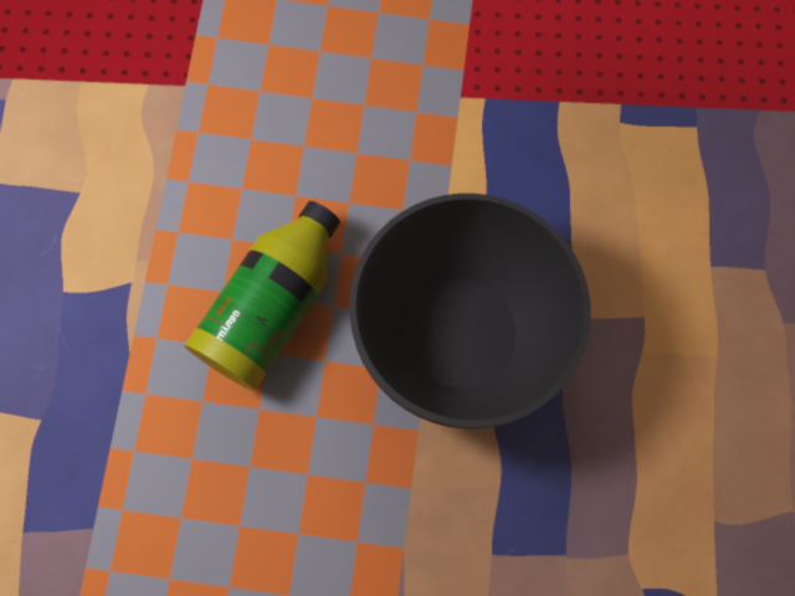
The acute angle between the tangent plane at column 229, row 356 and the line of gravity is 74 deg.
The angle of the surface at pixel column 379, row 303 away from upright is 33 deg.
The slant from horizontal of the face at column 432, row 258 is 51 deg.
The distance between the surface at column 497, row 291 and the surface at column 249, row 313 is 19.9 cm.
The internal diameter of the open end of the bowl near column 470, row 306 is 16.1 cm.
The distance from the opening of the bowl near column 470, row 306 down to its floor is 7.9 cm.
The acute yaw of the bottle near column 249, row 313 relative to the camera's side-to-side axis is 59 deg.
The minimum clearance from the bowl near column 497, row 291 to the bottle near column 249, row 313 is 3.1 cm.
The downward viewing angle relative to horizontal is 75 deg.
